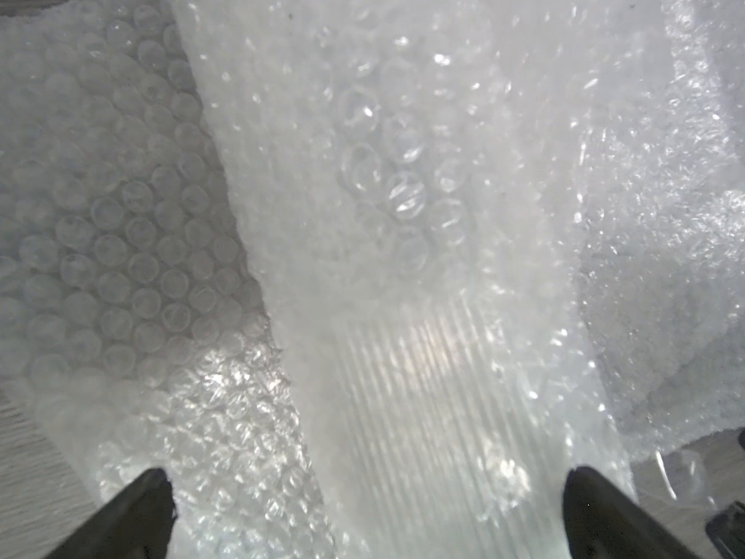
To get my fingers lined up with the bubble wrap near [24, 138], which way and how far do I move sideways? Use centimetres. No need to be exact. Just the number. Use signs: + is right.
-10

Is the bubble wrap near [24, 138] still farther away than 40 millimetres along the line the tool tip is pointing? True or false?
true

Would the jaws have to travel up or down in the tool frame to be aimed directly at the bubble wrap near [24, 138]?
up

